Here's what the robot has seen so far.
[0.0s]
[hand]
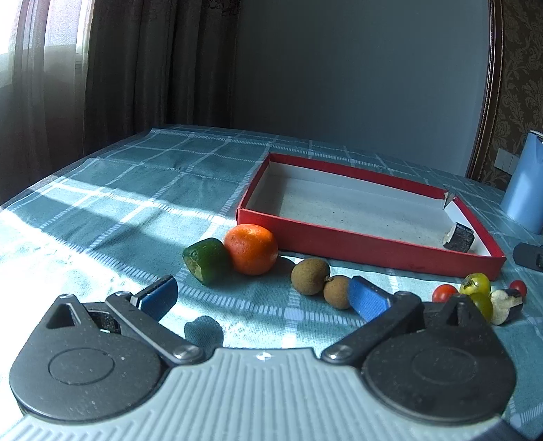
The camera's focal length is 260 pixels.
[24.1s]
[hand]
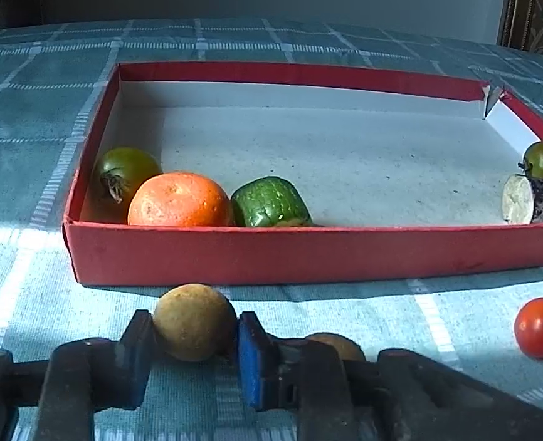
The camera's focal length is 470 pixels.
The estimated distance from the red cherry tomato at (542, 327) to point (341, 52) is 39.6 centimeters.
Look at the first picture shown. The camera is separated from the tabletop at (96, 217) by 23.7 centimeters.
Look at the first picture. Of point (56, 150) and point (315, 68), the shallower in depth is point (56, 150).
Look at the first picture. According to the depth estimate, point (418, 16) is 76.6 centimeters from the camera.
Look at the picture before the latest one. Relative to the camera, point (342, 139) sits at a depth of 119.7 centimeters.
